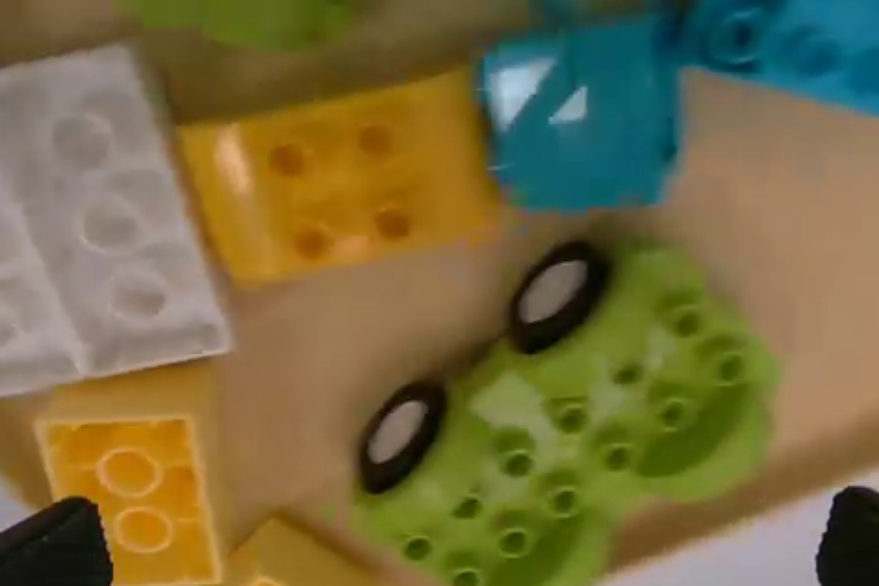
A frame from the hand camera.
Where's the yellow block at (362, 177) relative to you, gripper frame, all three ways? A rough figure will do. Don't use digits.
left: two centimetres, up: three centimetres, forward: seven centimetres
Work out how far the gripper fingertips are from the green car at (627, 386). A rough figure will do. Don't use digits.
eight centimetres
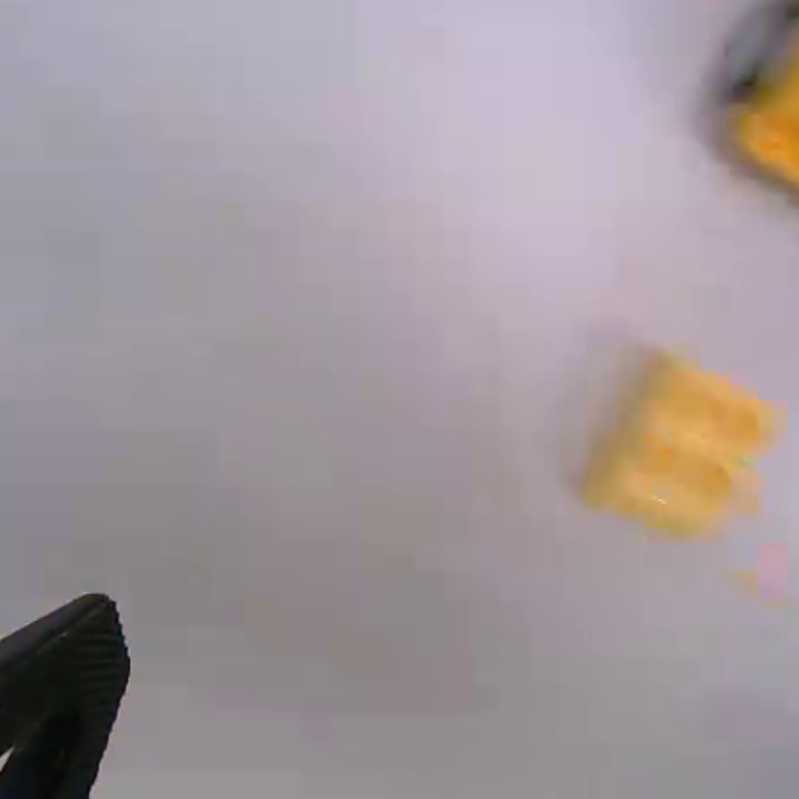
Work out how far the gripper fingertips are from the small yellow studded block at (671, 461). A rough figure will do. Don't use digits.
eleven centimetres
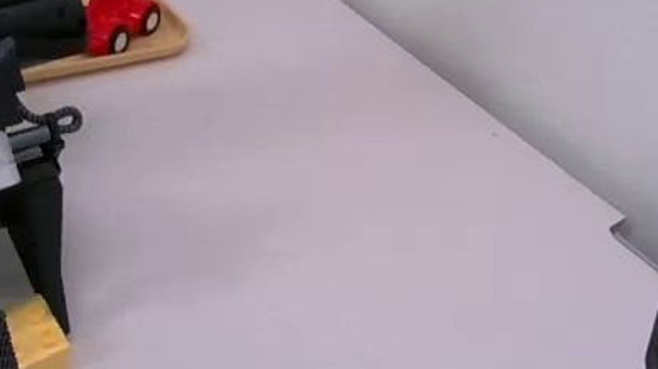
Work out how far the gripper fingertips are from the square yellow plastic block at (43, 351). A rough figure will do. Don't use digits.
twenty-eight centimetres
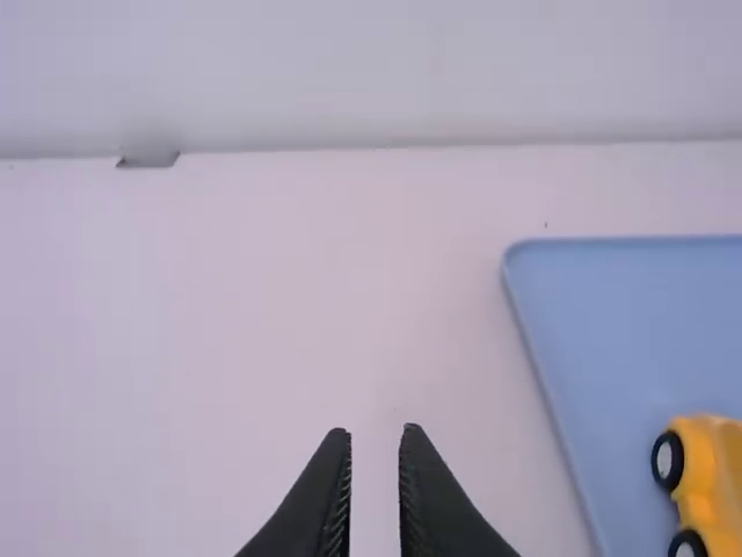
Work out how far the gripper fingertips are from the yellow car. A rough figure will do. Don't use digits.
twenty centimetres
